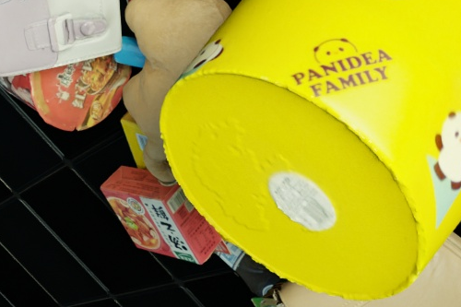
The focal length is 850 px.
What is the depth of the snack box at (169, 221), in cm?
98.4
